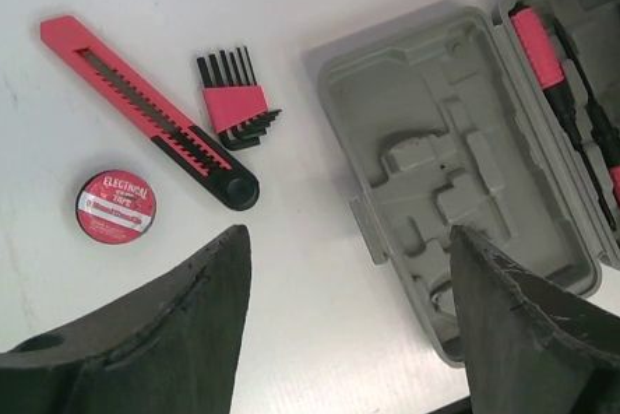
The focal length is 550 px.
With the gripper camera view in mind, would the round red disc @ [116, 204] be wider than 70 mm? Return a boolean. False
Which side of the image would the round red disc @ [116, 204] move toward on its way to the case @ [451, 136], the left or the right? Right.
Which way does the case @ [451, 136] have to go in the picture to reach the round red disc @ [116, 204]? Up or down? Down.
